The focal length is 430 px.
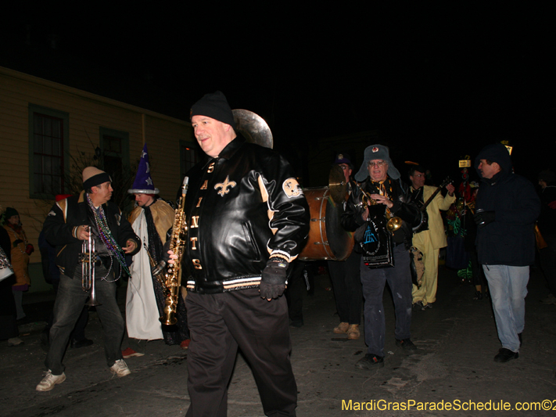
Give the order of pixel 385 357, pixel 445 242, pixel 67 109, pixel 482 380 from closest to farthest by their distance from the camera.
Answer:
pixel 482 380, pixel 385 357, pixel 445 242, pixel 67 109

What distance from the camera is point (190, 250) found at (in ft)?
9.58

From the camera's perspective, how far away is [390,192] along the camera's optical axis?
16.3 ft

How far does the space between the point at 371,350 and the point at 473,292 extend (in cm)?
527

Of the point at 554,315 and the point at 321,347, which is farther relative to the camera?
the point at 554,315

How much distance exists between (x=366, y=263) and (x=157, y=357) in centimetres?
287

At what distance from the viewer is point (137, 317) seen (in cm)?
577

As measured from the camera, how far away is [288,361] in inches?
112

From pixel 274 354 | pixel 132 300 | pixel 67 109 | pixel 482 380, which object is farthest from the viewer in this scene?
pixel 67 109

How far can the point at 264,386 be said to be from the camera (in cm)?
277

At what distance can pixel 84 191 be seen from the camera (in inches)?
192

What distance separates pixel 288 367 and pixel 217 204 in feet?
3.80

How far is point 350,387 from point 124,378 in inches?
95.8

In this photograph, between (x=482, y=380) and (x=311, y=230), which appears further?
(x=311, y=230)

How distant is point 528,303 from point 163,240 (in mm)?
6466

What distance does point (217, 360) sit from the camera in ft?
9.12

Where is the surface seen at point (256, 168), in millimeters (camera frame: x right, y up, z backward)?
(-146, 266, -2883)

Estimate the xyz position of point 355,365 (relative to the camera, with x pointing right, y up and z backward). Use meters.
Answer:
(0.83, -1.69, -4.64)

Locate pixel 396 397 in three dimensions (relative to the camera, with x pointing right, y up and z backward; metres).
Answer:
(1.04, -1.67, -3.81)

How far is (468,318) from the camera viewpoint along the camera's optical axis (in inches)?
263

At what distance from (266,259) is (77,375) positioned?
3294 mm

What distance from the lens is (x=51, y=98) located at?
42.9 ft

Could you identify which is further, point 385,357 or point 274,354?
point 385,357
